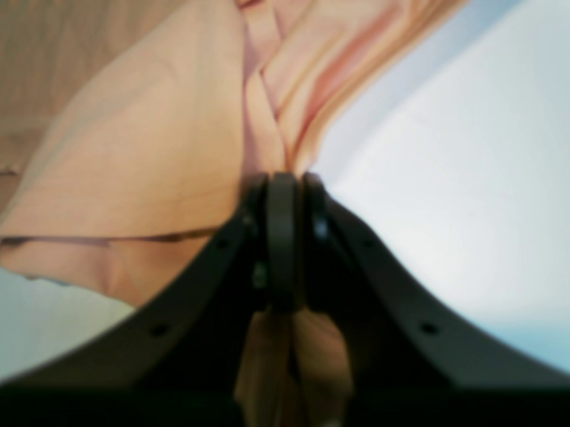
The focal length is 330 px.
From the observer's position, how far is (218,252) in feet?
0.27

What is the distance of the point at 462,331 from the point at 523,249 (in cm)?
7.9

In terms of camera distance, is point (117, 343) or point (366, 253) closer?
point (117, 343)

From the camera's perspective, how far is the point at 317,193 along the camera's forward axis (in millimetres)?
99

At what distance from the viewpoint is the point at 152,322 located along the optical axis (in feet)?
0.20

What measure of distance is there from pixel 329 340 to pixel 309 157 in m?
0.07

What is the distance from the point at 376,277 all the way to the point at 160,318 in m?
0.04

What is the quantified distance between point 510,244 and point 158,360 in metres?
0.12

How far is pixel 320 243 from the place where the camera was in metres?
0.09

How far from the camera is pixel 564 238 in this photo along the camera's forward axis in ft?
0.36

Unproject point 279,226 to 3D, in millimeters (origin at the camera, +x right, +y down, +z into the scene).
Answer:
(-2, 4, 94)

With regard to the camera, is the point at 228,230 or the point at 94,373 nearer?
the point at 94,373

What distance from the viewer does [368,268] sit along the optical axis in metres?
0.07

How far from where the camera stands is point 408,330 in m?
0.06

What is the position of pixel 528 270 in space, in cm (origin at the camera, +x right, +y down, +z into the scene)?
(8.5, 2.0, 11.1)

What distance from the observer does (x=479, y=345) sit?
0.171ft

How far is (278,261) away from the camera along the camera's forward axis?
94 mm

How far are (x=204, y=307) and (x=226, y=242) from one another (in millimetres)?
25

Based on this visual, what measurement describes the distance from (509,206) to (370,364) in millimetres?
85

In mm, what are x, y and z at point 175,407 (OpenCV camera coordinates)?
(-12, 22, 37)
